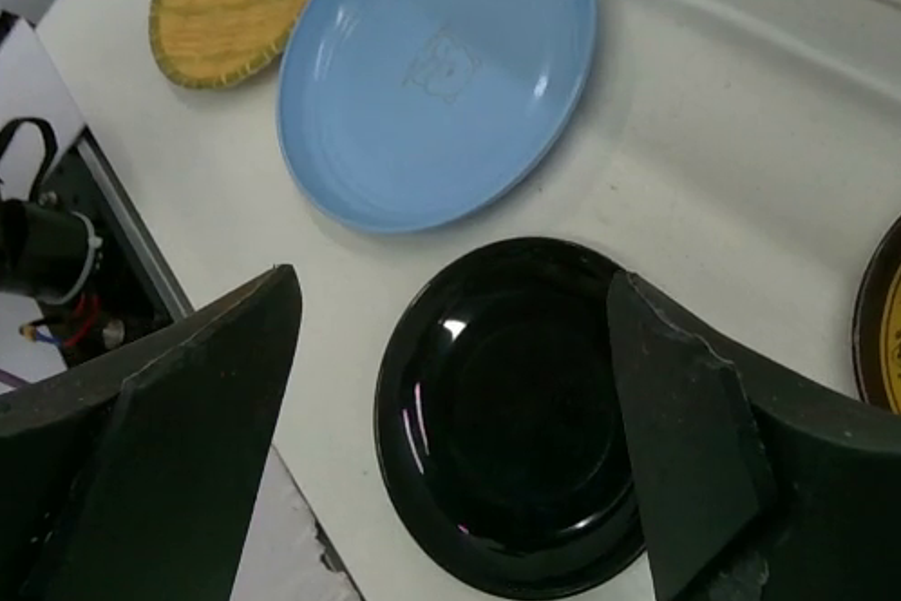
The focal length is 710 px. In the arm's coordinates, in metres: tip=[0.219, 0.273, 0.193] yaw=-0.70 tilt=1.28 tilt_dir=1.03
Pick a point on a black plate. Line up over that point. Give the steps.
Black plate: pixel (509, 417)
Where the gripper would land: (664, 379)
Error right in the picture ≈ -0.071 m
Error up in the picture ≈ -0.014 m
Picture right, in the arm's axes = (cos(yaw), sin(yaw)) = (cos(-0.70), sin(-0.70)) = (0.765, -0.644)
Picture up, in the arm's axes = (-sin(yaw), cos(yaw)) = (0.644, 0.765)
Move = error right · picture right + error up · picture up = -0.071 · (0.765, -0.644) + (-0.014) · (0.644, 0.765) = (-0.063, 0.035) m
Goal = tip + move = (0.219, 0.273) + (-0.063, 0.035) = (0.156, 0.308) m
Distance to move = √((-0.063)² + 0.035²) = 0.072 m
Lined up before moving (within 0.02 m)? 0.072 ≥ 0.02, so no
